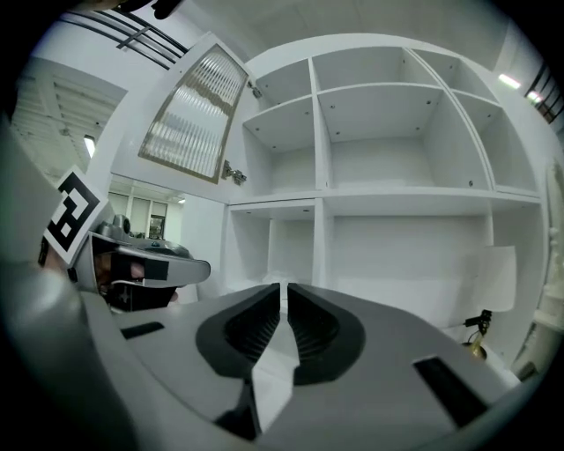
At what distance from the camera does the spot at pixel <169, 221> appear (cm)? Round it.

Approximately 486 cm

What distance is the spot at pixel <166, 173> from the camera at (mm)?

Approximately 234 mm

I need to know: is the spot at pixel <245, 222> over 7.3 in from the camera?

Yes

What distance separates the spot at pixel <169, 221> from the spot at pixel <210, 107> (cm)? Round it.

Approximately 659 cm

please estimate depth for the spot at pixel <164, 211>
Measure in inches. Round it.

Approximately 187 in

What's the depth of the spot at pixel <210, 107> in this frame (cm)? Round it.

Approximately 31 cm

